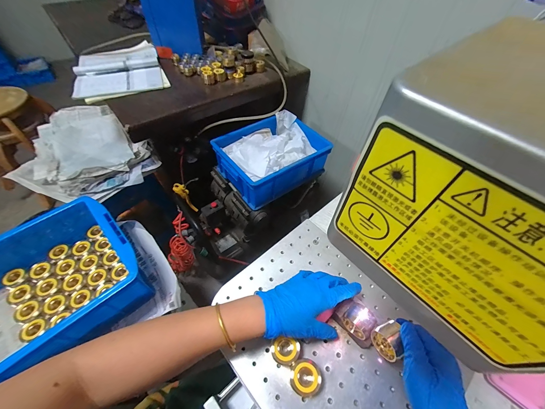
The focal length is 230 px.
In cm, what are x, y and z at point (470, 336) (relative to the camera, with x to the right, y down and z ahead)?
(8.1, 5.4, 9.5)

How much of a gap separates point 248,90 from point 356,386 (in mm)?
826

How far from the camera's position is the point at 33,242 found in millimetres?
456

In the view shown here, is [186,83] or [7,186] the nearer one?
[186,83]

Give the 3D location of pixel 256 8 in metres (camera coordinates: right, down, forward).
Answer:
(-0.064, -0.765, 0.902)

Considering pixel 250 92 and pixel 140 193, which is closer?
pixel 250 92

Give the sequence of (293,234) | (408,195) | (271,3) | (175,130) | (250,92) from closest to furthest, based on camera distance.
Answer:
(408,195), (293,234), (175,130), (250,92), (271,3)

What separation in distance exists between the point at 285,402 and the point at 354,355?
0.384 feet

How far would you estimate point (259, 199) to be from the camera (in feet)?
2.354

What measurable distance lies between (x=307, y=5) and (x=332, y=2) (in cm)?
11.1

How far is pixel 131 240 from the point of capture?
20.56 inches

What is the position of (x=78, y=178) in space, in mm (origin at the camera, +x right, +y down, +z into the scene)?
(-578, -78, 687)

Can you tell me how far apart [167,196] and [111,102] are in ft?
1.408

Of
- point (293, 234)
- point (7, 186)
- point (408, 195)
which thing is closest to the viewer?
point (408, 195)

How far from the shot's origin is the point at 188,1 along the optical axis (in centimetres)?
75.2

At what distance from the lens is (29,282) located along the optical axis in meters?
0.435

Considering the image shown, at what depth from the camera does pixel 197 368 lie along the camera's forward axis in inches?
18.66

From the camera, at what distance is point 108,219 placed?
44.3 cm

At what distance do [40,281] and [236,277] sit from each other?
369 mm

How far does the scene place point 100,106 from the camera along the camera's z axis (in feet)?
2.895

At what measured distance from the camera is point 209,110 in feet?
2.447

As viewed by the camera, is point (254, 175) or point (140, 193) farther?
point (140, 193)

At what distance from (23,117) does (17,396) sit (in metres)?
1.274
